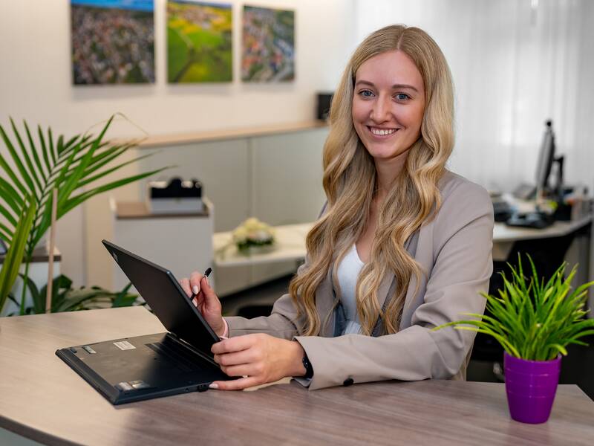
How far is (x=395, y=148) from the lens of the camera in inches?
86.3

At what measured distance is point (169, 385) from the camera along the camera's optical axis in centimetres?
171

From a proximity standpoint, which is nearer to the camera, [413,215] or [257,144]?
[413,215]

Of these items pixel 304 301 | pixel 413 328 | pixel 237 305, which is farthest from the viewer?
pixel 237 305

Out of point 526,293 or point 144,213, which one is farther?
point 144,213

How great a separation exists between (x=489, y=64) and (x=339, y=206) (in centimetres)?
545

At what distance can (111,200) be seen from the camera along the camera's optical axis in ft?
16.3

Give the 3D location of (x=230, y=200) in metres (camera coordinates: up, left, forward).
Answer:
(0.18, 0.52, 6.38)

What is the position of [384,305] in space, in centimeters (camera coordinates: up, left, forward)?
(-22, -23, 216)

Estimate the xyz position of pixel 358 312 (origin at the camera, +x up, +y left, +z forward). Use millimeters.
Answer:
(-244, -167, 2201)

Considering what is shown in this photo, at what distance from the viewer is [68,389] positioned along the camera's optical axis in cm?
171

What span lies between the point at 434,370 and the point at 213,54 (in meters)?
5.13

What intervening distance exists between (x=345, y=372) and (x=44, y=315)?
0.99m

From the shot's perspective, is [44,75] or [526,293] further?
[44,75]

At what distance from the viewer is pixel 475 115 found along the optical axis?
295 inches

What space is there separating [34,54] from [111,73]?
0.65 meters

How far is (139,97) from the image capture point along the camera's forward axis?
608 cm

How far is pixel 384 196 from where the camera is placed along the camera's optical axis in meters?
2.33

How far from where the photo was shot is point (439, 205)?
208 centimetres

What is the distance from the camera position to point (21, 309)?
288 cm

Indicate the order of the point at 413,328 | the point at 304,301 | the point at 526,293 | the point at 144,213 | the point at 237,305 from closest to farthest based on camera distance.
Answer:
the point at 526,293 < the point at 413,328 < the point at 304,301 < the point at 144,213 < the point at 237,305

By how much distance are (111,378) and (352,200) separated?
3.02 ft

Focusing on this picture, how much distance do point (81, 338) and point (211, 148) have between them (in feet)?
13.5
